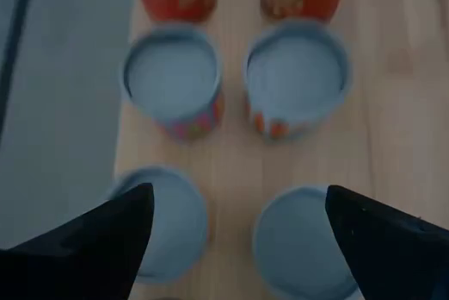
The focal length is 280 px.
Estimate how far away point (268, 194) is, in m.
0.204
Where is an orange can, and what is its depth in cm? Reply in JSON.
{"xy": [169, 6], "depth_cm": 20.8}
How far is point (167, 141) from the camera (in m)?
0.218
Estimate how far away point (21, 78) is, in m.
1.415
